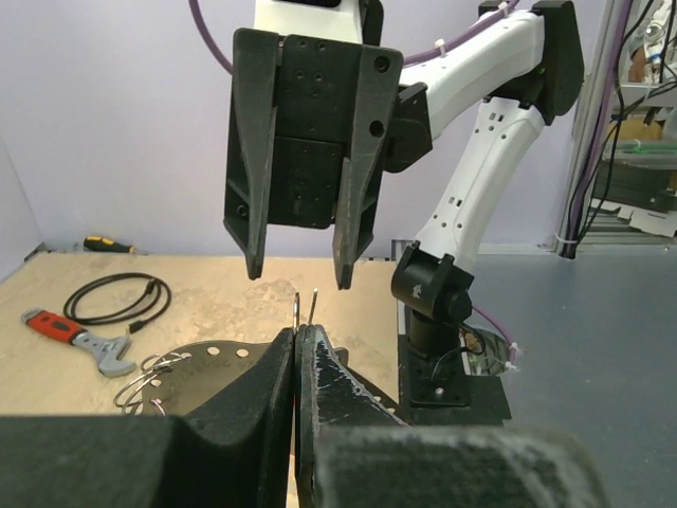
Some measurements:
Operator: Find the depth of the red-handled wrench at pixel x=78, y=337. (in centimetres) Digits only.
Robot: 64.2
Operator: If you measured from the camera, would pixel x=583, y=367 or pixel x=342, y=33 be closer?
Robot: pixel x=342, y=33
Operator: Taking pixel x=535, y=74 as the closer one, how much farther is pixel x=190, y=30, in centimetres? Digits only.
Robot: 23.7
